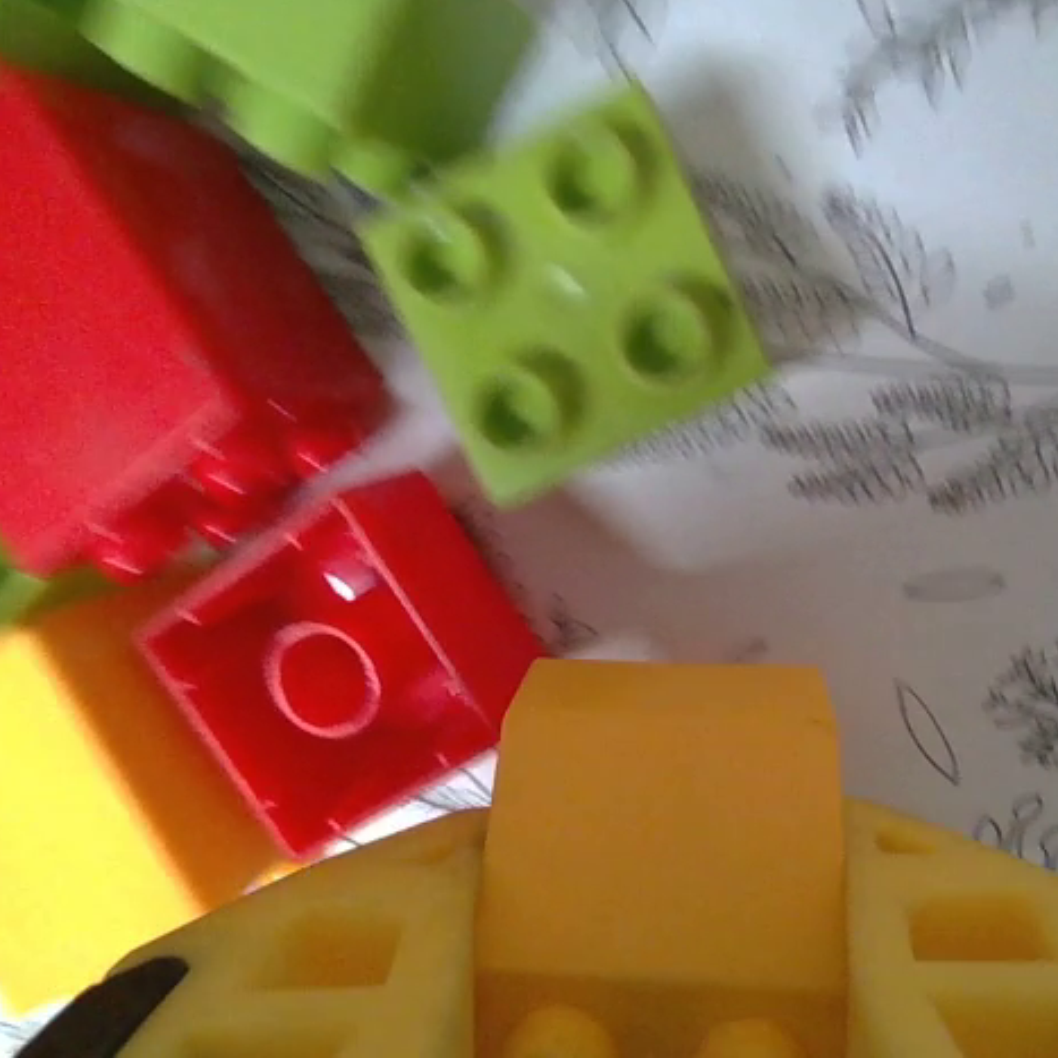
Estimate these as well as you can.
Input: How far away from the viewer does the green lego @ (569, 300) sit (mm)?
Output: 85mm.
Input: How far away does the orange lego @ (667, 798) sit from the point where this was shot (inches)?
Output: 2.9in.
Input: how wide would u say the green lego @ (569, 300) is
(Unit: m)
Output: 0.031m.
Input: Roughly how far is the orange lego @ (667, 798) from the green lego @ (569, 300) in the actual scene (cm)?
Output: 4.7cm.
